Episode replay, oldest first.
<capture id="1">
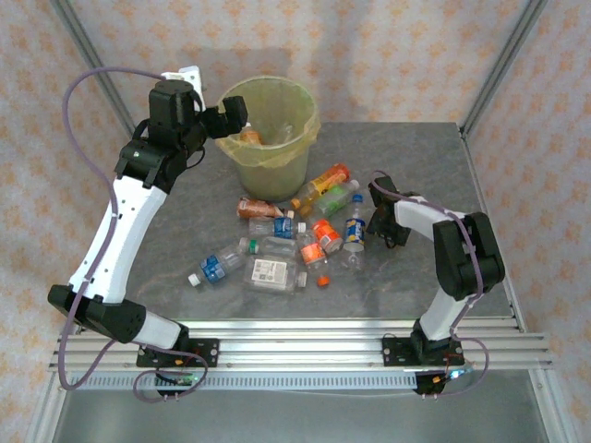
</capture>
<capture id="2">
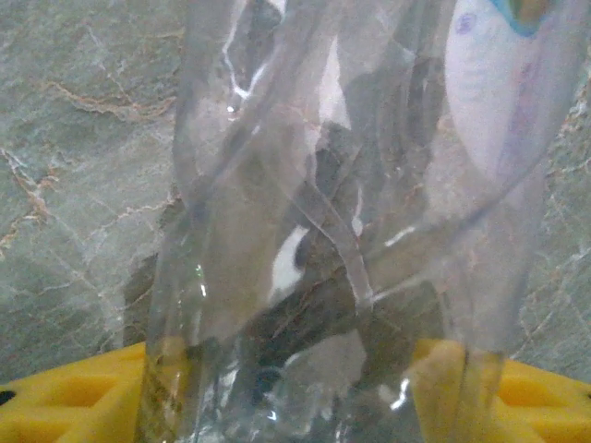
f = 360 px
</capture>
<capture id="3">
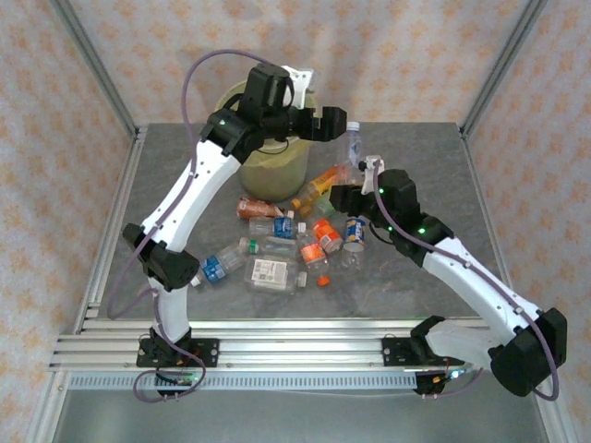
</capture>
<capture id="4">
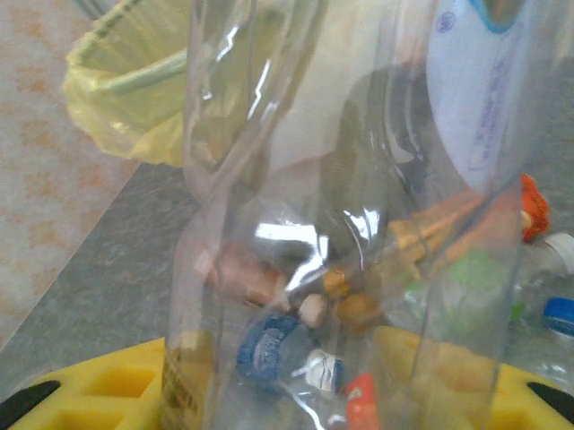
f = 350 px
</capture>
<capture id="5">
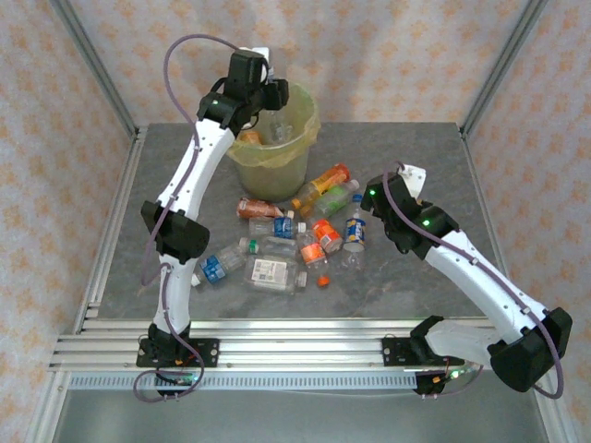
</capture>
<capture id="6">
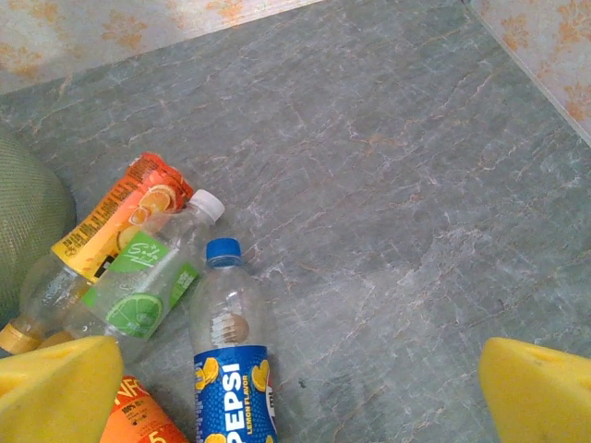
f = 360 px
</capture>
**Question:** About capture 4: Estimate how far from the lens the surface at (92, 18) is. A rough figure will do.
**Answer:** 68 centimetres

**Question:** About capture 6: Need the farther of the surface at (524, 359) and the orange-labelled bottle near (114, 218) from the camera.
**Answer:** The orange-labelled bottle near (114, 218)

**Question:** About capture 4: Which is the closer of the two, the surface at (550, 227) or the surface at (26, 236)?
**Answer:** The surface at (550, 227)

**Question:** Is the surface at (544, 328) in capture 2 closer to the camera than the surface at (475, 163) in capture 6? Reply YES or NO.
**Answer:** YES

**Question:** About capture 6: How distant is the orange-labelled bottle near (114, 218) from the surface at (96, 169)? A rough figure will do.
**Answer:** 14 centimetres

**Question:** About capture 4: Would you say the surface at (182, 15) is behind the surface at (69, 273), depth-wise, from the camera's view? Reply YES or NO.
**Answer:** NO

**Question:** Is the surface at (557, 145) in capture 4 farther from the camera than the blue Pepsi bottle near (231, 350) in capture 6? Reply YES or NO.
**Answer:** YES

